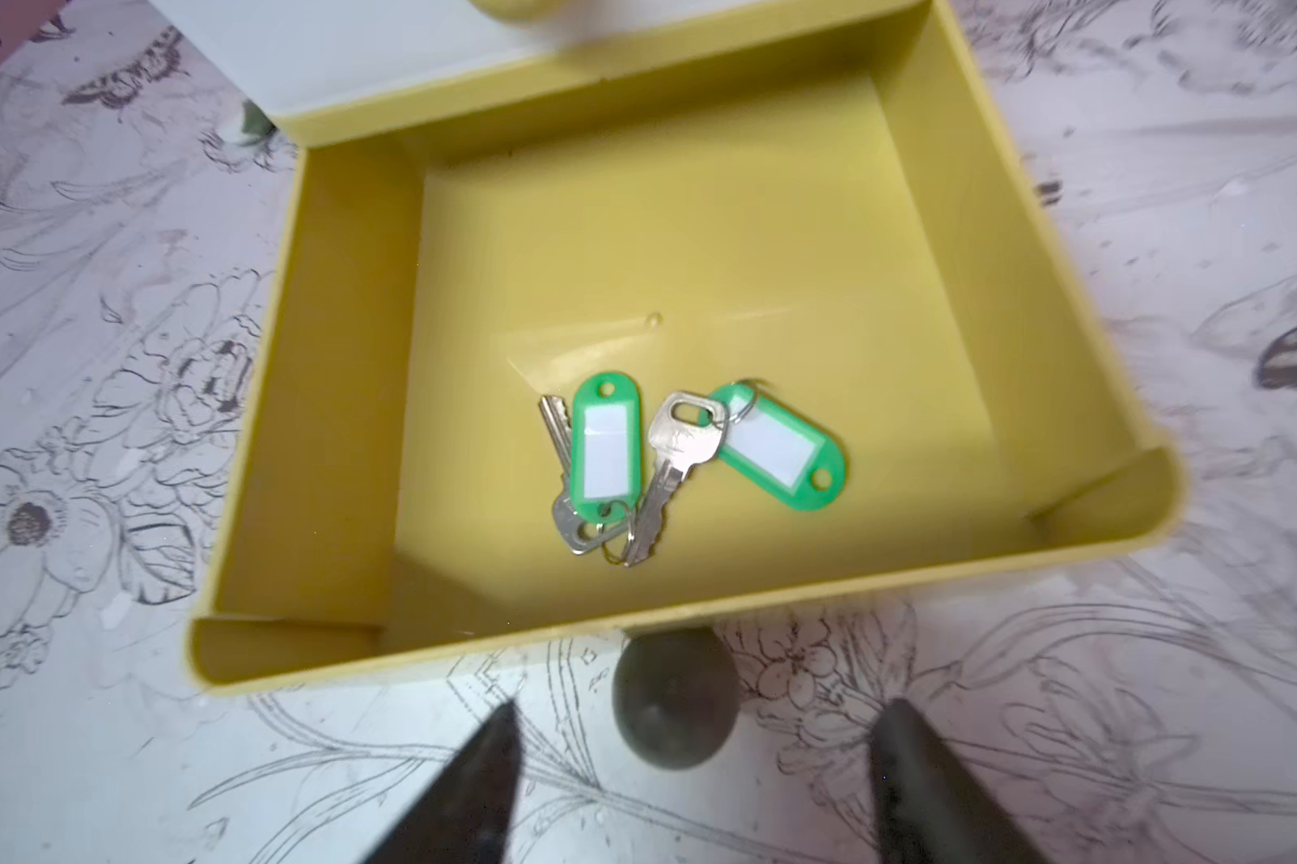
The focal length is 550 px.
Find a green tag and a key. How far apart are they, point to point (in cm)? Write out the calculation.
Green tag: pixel (608, 468), depth ≈ 16.8 cm
Key: pixel (684, 444), depth ≈ 16.8 cm
Offset in the image plane ≈ 2.4 cm
Depth offset = 16.8 − 16.8 = 0.0 cm
Distance = √(offset in the image plane² + depth offset²) = √(2.4² + 0.0²) = 2.4 cm
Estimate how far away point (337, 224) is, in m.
0.175
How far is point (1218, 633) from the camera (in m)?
0.131
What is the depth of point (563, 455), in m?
0.176
